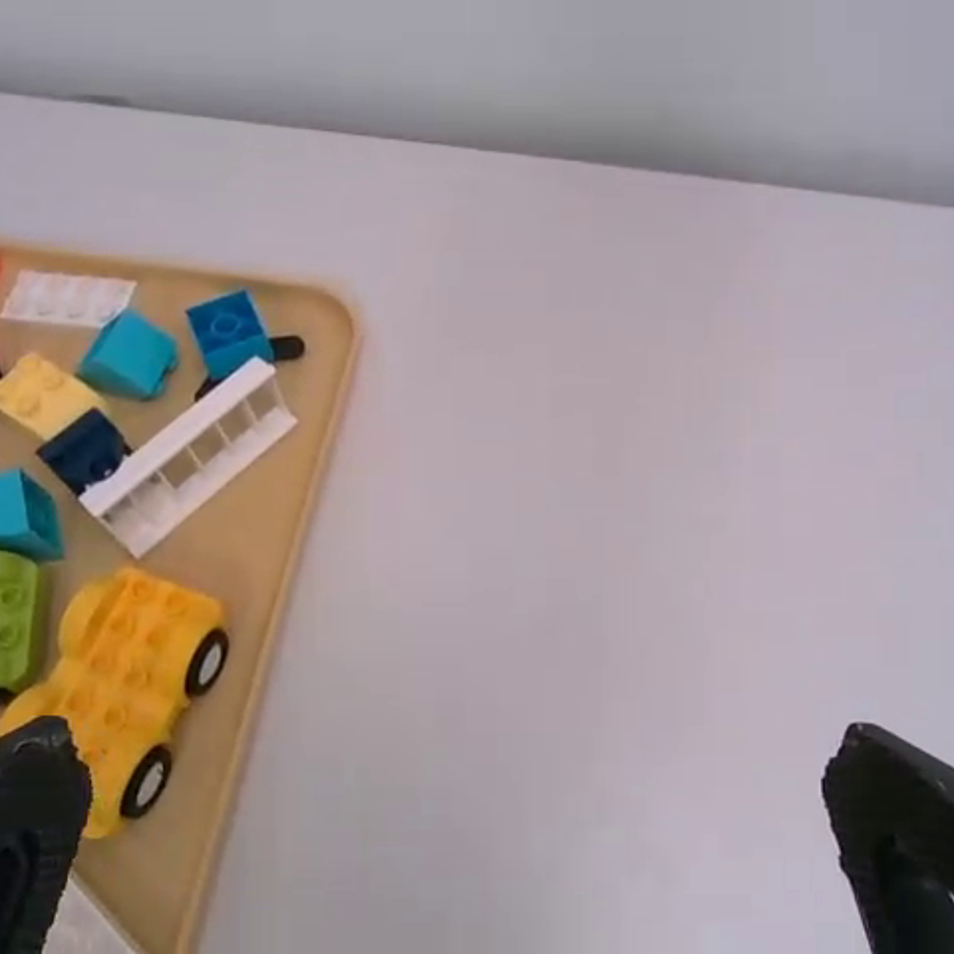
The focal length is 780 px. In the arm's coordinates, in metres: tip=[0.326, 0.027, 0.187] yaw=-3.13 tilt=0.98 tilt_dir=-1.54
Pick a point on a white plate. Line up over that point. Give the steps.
White plate: pixel (68, 299)
Where the gripper would land: (465, 873)
Error right in the picture ~ -0.204 m
Error up in the picture ~ 0.266 m
Picture right, in the arm's axes = (cos(yaw), sin(yaw)) = (cos(-3.13), sin(-3.13)) = (-1.000, -0.012)
Picture up, in the arm's axes = (-sin(yaw), cos(yaw)) = (0.012, -1.000)
Move = error right * picture right + error up * picture up = -0.204 * (-1.000, -0.012) + 0.266 * (0.012, -1.000) = (0.207, -0.264) m
Goal = tip + move = (0.326, 0.027) + (0.207, -0.264) = (0.533, -0.237) m
Length of the move = sqrt(0.207**2 + (-0.264)**2) = 0.335 m
Lined up before the move (within 0.02 m)? 0.335 >= 0.02, so no
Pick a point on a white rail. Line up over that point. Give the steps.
White rail: pixel (189, 458)
Where the gripper would land: (465, 873)
Error right in the picture ~ -0.119 m
Error up in the picture ~ 0.162 m
Picture right, in the arm's axes = (cos(yaw), sin(yaw)) = (cos(-3.13), sin(-3.13)) = (-1.000, -0.012)
Picture up, in the arm's axes = (-sin(yaw), cos(yaw)) = (0.012, -1.000)
Move = error right * picture right + error up * picture up = -0.119 * (-1.000, -0.012) + 0.162 * (0.012, -1.000) = (0.121, -0.161) m
Goal = tip + move = (0.326, 0.027) + (0.121, -0.161) = (0.447, -0.134) m
Length of the move = sqrt(0.121**2 + (-0.161)**2) = 0.201 m
Lined up before the move (within 0.02 m)? 0.201 >= 0.02, so no
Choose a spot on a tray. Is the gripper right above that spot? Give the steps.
Tray: pixel (318, 324)
Where the gripper would land: (465, 873)
Error right in the picture ~ -0.073 m
Error up in the picture ~ 0.254 m
Picture right, in the arm's axes = (cos(yaw), sin(yaw)) = (cos(-3.13), sin(-3.13)) = (-1.000, -0.012)
Picture up, in the arm's axes = (-sin(yaw), cos(yaw)) = (0.012, -1.000)
Move = error right * picture right + error up * picture up = -0.073 * (-1.000, -0.012) + 0.254 * (0.012, -1.000) = (0.076, -0.253) m
Goal = tip + move = (0.326, 0.027) + (0.076, -0.253) = (0.402, -0.226) m
Length of the move = sqrt(0.076**2 + (-0.253)**2) = 0.264 m
Lined up (within 0.02 m)? 0.264 >= 0.02, so no
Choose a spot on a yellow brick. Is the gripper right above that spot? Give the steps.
Yellow brick: pixel (42, 394)
Where the gripper would land: (465, 873)
Error right in the picture ~ -0.196 m
Error up in the picture ~ 0.199 m
Picture right, in the arm's axes = (cos(yaw), sin(yaw)) = (cos(-3.13), sin(-3.13)) = (-1.000, -0.012)
Picture up, in the arm's axes = (-sin(yaw), cos(yaw)) = (0.012, -1.000)
Move = error right * picture right + error up * picture up = -0.196 * (-1.000, -0.012) + 0.199 * (0.012, -1.000) = (0.198, -0.197) m
Goal = tip + move = (0.326, 0.027) + (0.198, -0.197) = (0.524, -0.170) m
Length of the move = sqrt(0.198**2 + (-0.197)**2) = 0.279 m
Lined up (within 0.02 m)? 0.279 >= 0.02, so no
